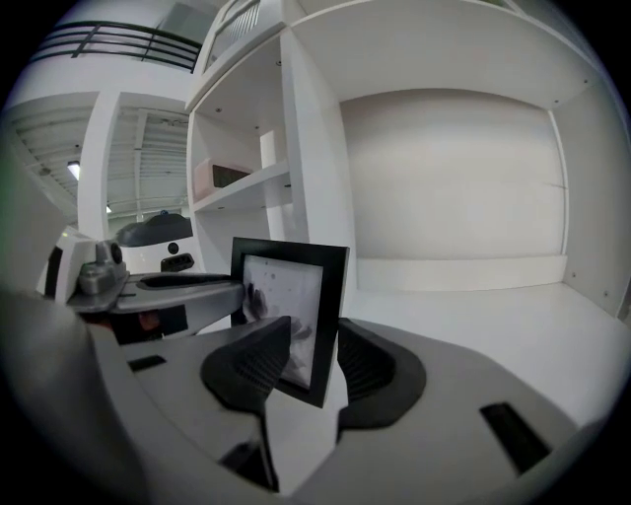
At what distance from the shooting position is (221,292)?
101 millimetres

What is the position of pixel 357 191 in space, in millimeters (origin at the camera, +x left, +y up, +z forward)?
(-119, 158, 391)

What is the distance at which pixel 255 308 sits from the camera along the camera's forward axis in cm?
12.0

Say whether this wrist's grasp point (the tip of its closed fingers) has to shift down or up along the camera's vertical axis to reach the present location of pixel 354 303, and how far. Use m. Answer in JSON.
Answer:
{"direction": "down", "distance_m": 0.069}

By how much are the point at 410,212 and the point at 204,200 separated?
457 millimetres

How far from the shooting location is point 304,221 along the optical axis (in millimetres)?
145

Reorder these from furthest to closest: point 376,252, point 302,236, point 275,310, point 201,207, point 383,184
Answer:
point 376,252 → point 383,184 → point 201,207 → point 302,236 → point 275,310

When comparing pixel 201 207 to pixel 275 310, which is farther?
pixel 201 207

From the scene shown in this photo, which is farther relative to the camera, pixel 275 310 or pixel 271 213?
pixel 271 213

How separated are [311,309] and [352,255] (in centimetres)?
23.8

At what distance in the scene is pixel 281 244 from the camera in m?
0.113

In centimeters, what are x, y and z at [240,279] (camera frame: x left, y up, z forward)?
(6.5, -2.7, 12.0)

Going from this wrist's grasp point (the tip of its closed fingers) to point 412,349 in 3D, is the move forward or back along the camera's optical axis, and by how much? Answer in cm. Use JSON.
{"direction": "back", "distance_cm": 5.5}

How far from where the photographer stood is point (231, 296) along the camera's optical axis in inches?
4.28

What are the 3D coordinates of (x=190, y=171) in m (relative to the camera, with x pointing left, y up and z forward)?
(0.259, 0.162, 0.237)

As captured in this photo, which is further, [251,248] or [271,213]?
[271,213]

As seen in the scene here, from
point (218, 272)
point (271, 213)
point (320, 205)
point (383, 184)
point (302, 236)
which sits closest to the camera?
point (302, 236)

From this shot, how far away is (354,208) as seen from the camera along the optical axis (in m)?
0.406

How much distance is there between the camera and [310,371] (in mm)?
103

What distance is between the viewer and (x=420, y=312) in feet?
0.783

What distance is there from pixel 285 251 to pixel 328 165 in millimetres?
156

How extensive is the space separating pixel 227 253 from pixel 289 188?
0.228m

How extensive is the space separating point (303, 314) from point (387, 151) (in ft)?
1.391

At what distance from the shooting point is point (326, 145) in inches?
7.58

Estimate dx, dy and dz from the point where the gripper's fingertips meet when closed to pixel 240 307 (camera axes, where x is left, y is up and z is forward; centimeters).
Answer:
(5.9, 0.1, 1.2)

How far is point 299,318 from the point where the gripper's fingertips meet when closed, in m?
0.005

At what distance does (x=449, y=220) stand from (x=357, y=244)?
0.254 metres
